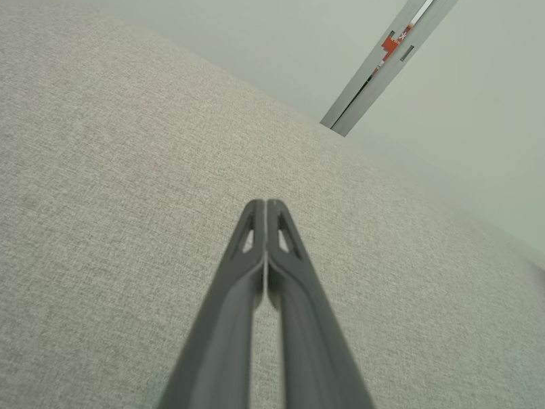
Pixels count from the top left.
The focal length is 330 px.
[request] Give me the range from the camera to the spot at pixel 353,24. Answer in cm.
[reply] About 66.0 cm.
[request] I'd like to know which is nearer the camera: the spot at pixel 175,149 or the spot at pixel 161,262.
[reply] The spot at pixel 161,262 is in front.
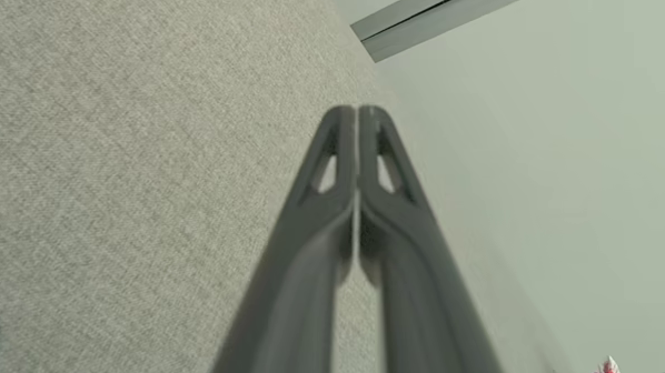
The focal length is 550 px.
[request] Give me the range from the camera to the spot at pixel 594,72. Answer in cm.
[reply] About 77.0 cm.
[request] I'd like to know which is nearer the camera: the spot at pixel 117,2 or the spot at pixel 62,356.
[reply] The spot at pixel 62,356 is in front.
